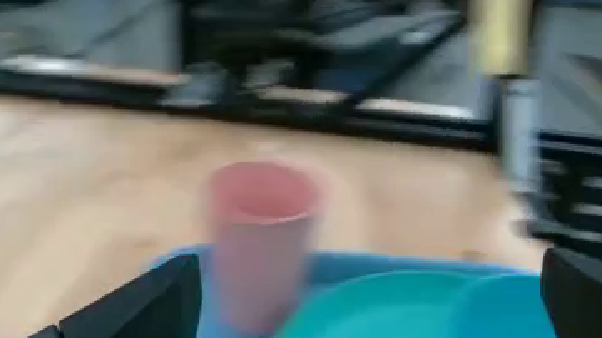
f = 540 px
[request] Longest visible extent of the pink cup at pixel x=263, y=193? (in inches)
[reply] Around 4.7 inches.
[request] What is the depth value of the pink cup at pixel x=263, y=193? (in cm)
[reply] Around 38.6 centimetres.
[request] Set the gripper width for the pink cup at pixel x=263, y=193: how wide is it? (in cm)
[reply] Around 6.3 centimetres.
